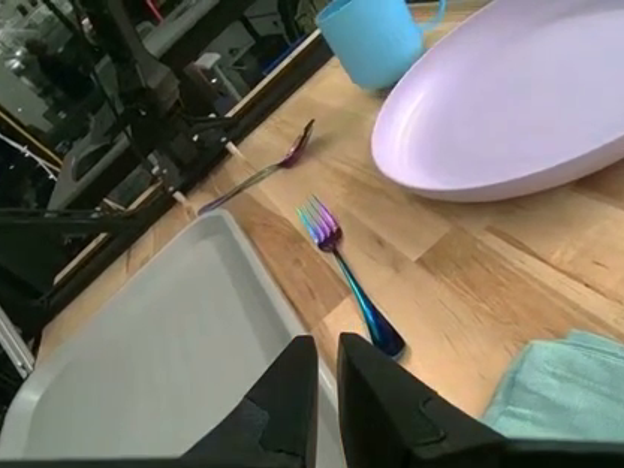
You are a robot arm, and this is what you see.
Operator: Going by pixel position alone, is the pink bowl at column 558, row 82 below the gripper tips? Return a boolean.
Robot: False
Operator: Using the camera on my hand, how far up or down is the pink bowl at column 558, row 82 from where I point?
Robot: Up by 6.0cm
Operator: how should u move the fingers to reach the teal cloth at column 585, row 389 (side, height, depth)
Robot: Right by 11.8cm, then down by 6.2cm, then forward by 7.5cm
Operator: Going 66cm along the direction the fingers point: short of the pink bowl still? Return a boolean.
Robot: False
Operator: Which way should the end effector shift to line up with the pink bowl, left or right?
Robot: Right
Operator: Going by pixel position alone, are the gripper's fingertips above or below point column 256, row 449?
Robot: Above
